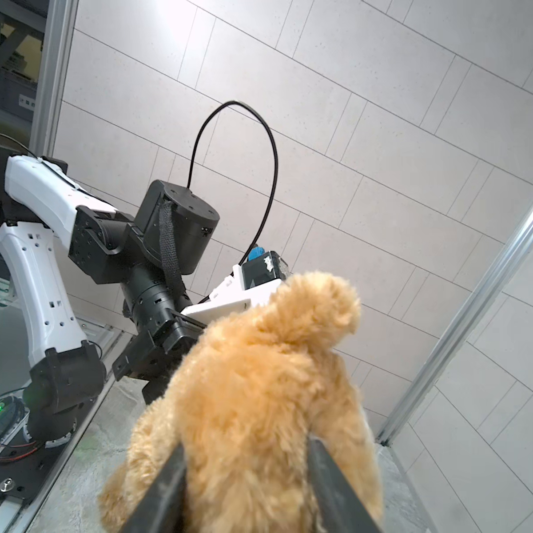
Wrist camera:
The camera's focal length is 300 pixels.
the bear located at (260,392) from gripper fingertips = 1.0 inches
